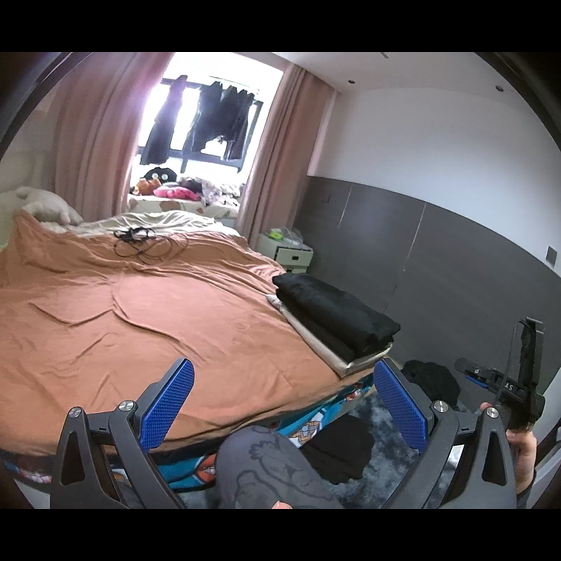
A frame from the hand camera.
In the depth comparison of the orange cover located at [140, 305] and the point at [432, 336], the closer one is the orange cover located at [140, 305].
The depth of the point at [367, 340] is 53 cm.
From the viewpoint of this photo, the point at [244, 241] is 139 cm away.
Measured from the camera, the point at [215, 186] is 181 cm away.
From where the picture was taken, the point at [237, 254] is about 113 cm away.
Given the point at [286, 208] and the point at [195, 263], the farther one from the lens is the point at [286, 208].
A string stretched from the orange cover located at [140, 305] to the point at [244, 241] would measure 93 cm.
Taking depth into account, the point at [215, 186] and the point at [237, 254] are 114 cm apart.
